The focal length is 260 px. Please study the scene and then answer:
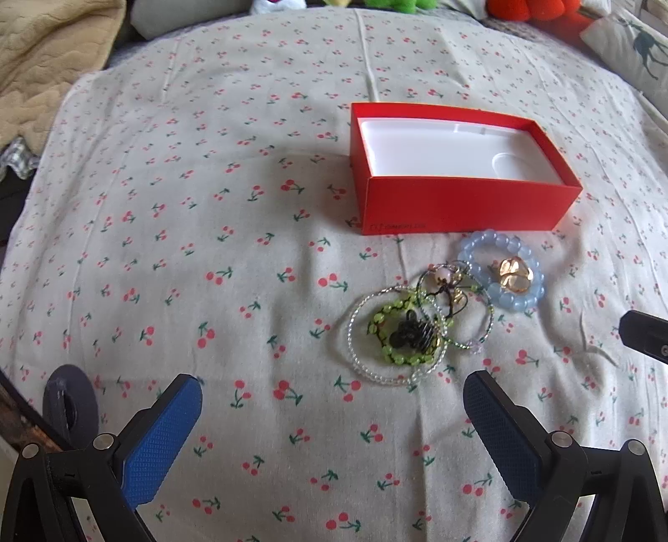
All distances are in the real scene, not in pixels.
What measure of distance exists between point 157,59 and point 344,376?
568 mm

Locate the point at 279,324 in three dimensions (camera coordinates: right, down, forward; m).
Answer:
(-0.035, 0.028, 0.193)

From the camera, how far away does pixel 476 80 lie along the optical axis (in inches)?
13.03

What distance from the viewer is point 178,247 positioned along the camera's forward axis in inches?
8.66

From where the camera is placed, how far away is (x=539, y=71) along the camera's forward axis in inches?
13.69

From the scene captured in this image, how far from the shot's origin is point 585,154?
27.2 centimetres

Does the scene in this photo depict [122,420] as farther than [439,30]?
No

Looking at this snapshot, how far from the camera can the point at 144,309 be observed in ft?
0.651

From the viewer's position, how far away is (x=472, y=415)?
96 millimetres

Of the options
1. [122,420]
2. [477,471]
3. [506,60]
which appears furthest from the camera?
[506,60]

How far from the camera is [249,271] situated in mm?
209

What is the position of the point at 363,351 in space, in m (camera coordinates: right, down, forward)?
(0.018, 0.043, 0.182)

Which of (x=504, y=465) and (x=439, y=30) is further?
(x=439, y=30)

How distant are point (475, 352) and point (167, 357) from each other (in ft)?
0.671

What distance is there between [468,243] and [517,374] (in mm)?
104

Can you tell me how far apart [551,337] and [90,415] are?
355 millimetres

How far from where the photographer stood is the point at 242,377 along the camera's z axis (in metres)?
0.177

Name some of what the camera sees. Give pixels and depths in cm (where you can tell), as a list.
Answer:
- clear bead bracelet (375, 372)
- gold ornament (513, 277): 20.6 cm
- black charm (410, 333): 17.7 cm
- green bead bracelet (387, 309)
- beige blanket (45, 55)
- open red box (459, 204): 19.6 cm
